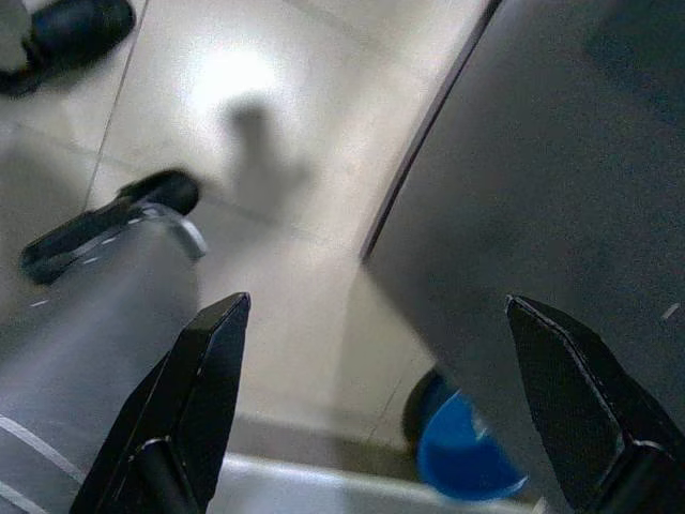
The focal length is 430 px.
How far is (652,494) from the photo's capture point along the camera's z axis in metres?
0.07

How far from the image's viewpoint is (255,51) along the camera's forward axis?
0.57 meters

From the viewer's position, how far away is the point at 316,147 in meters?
0.62

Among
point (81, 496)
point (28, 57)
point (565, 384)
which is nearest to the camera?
point (81, 496)

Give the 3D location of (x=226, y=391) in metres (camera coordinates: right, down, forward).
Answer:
(-0.025, 0.030, 0.092)

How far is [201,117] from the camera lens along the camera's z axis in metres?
0.58

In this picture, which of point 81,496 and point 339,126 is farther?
point 339,126

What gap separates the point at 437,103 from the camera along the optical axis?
642 millimetres

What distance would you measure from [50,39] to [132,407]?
0.56 meters

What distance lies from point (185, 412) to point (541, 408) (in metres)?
0.07

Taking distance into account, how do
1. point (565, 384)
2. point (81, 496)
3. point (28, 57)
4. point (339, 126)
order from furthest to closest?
point (339, 126), point (28, 57), point (565, 384), point (81, 496)

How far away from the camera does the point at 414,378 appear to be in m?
0.80

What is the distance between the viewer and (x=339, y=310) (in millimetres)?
715

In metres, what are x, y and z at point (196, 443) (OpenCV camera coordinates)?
(-0.026, 0.034, 0.076)

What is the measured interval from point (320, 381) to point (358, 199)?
321 mm

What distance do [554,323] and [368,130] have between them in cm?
57.6

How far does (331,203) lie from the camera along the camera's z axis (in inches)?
25.74

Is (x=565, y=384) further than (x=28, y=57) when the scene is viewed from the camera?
No

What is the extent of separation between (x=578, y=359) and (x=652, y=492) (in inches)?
0.89

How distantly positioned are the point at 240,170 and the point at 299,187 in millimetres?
87

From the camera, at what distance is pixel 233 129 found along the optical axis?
594 millimetres

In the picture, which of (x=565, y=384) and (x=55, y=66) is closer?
(x=565, y=384)

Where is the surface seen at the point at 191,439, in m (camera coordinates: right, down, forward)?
(-0.026, 0.032, 0.074)
